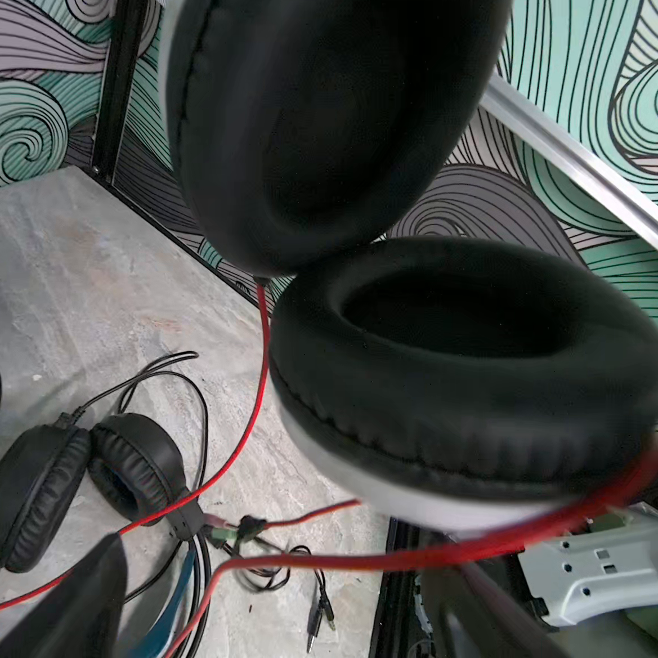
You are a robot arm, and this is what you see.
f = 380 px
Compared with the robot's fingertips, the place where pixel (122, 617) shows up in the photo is lower.
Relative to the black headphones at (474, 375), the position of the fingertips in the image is lower.
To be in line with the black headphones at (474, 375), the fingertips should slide 3.9 cm to the right.
